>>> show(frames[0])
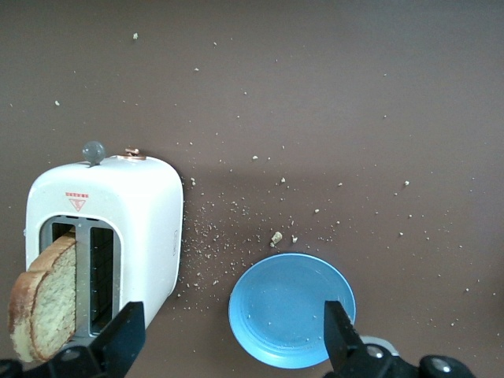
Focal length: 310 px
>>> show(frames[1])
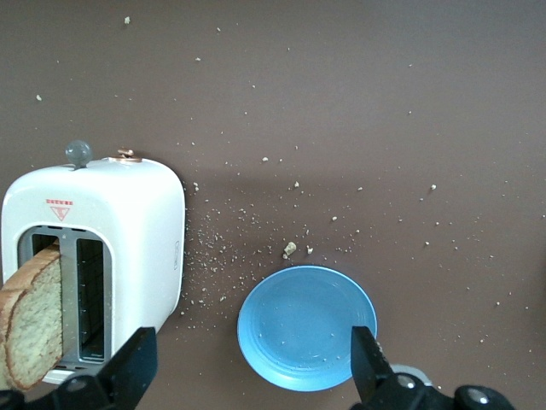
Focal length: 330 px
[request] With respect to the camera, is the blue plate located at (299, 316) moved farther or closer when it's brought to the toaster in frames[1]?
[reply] Closer.
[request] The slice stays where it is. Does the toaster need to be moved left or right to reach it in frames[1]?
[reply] Left.
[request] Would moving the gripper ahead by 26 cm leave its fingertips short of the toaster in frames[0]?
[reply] No.
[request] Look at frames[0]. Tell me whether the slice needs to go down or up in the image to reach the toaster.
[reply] Up.
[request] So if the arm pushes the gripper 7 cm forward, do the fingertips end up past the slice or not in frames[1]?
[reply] No.
